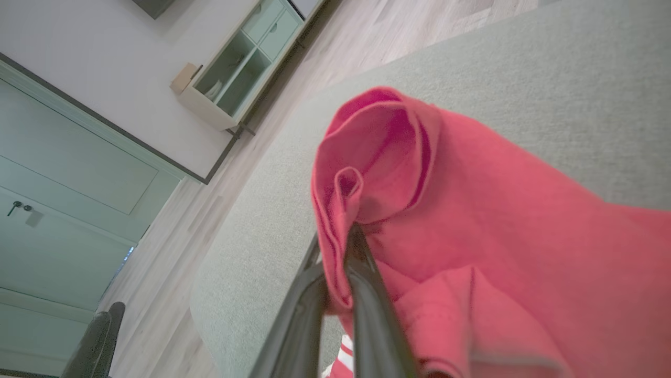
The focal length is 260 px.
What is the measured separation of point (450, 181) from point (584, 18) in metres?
0.217

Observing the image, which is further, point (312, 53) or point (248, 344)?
point (312, 53)

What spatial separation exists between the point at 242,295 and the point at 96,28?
2.106m

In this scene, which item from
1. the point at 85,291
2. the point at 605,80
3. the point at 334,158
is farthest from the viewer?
the point at 85,291

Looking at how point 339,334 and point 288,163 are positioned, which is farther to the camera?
point 288,163

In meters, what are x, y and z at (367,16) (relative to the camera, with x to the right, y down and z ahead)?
(0.201, -1.243, 1.630)

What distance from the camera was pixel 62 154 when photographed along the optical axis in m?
1.862

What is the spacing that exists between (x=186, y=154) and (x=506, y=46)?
6.801ft

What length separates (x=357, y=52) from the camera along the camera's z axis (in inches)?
55.92

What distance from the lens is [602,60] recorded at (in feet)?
0.506

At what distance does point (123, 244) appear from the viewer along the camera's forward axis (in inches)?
88.92

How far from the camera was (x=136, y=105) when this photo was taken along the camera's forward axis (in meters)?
1.634

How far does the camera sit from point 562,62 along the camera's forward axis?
173 millimetres

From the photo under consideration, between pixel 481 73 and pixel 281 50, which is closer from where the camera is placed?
pixel 481 73

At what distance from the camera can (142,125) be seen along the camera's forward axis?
1.669 meters

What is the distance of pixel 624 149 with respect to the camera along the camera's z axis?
123 millimetres

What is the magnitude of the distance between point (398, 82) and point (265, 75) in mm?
1875

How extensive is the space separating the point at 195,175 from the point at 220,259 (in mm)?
1798

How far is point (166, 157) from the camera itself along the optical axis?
1786 mm

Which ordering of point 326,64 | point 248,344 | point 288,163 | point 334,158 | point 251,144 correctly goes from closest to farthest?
point 334,158, point 248,344, point 288,163, point 326,64, point 251,144

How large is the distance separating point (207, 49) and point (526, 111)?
225.9 cm

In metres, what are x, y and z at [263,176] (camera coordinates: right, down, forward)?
(-0.125, -0.058, 0.447)

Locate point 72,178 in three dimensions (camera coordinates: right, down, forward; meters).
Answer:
(-2.057, -0.241, 1.930)
